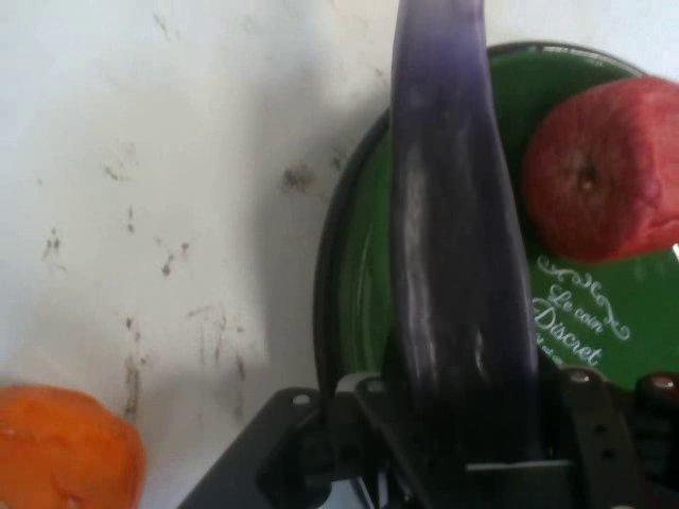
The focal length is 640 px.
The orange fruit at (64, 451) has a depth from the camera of 15.7 cm.
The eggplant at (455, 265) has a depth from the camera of 15.7 cm.
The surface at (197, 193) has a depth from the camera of 22.2 cm.
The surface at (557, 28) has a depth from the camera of 29.9 cm.
